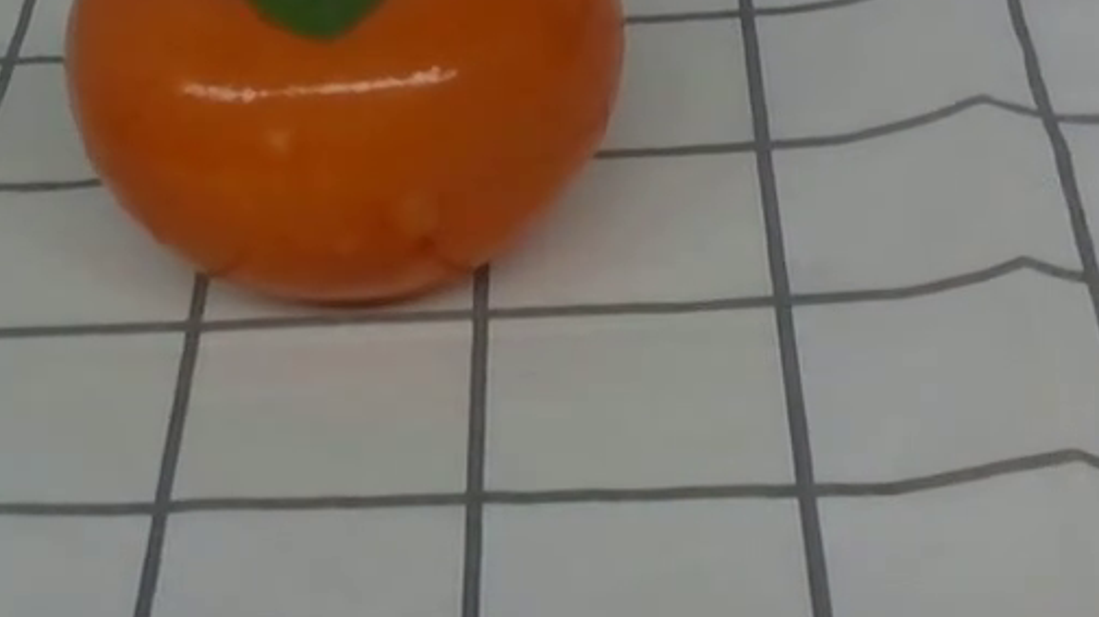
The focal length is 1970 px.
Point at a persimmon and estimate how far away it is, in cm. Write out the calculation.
Location: (343, 59)
Edges: (78, 131), (621, 23)
Size in the image = √((621 − 78)² + (131 − 23)²) = 554 px
Real size ≈ 8.4 cm
Distance from the camera = focal length × real size / size in the image = 1970 × 8.4 / 554 = 29.9 cm
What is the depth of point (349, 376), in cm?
31.3
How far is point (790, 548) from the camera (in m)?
0.276
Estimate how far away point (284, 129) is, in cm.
28.6
